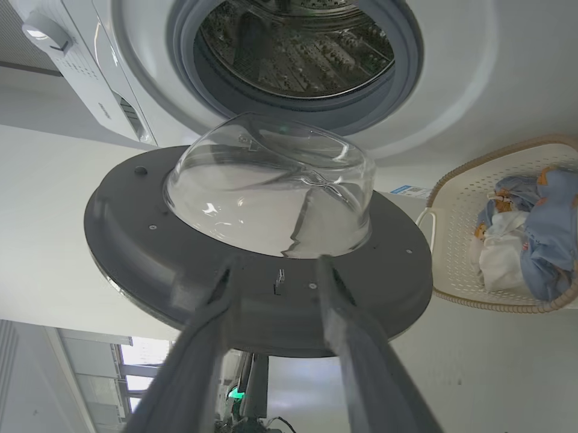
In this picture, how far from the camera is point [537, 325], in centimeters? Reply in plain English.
In this image, the depth of point [537, 325] is roughly 49.5cm.
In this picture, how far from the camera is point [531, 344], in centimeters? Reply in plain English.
In this image, the depth of point [531, 344] is roughly 49.7cm.
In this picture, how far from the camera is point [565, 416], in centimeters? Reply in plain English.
In this image, the depth of point [565, 416] is roughly 42.5cm.
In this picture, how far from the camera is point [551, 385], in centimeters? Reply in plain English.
In this image, the depth of point [551, 385] is roughly 45.4cm.
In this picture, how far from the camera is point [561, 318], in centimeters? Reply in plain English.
In this image, the depth of point [561, 318] is roughly 46.0cm.
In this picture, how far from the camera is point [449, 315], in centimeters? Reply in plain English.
In this image, the depth of point [449, 315] is roughly 69.2cm.
